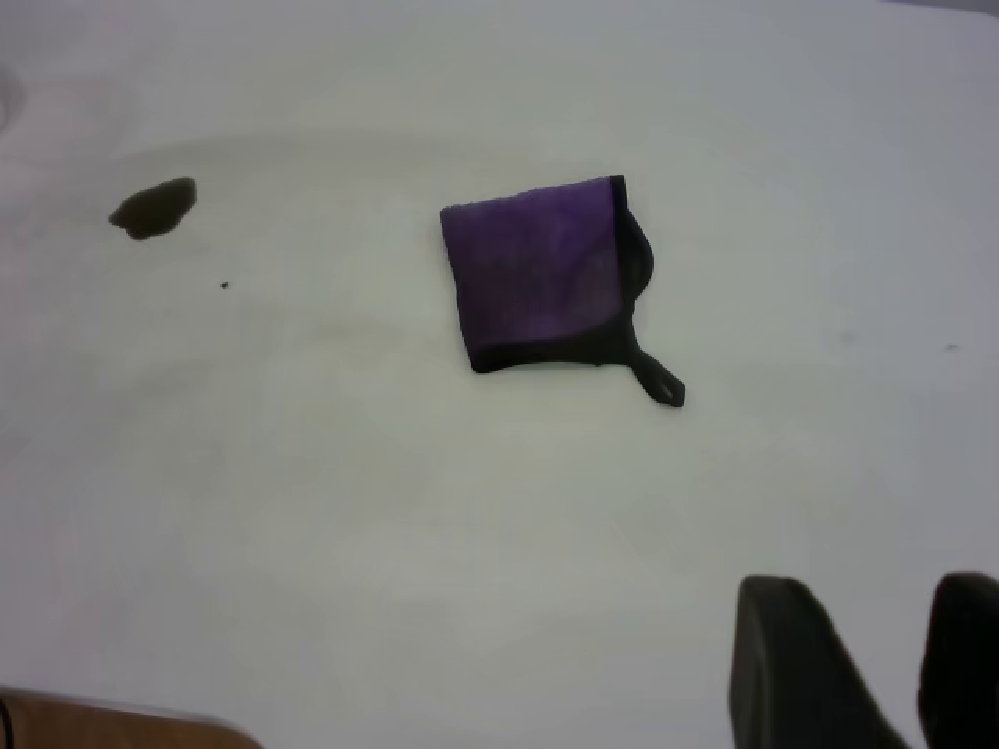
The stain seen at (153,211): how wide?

5.0 centimeters.

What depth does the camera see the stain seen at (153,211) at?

59.7 centimeters.

